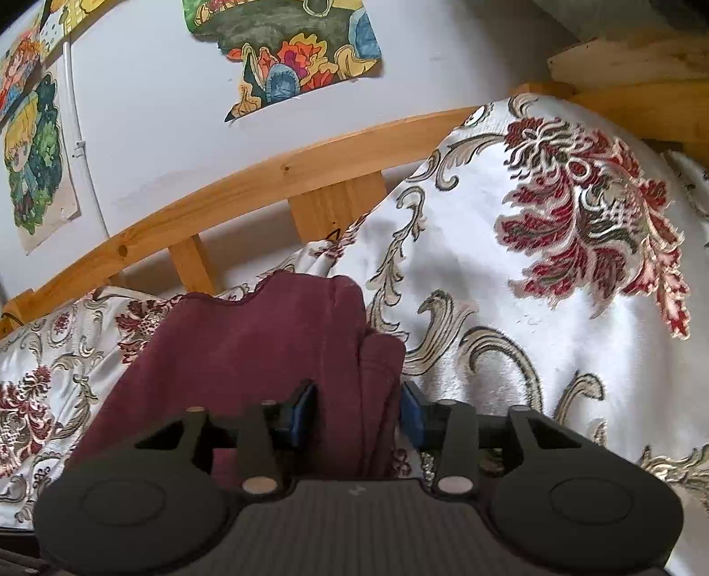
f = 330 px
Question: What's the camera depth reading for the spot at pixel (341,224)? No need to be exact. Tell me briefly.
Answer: 0.40 m.

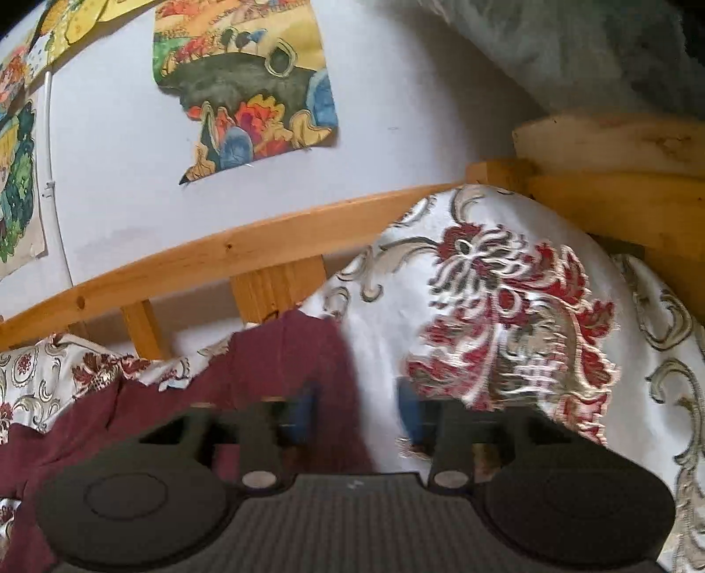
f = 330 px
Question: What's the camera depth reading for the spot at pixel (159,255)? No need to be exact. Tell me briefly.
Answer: 0.36 m.

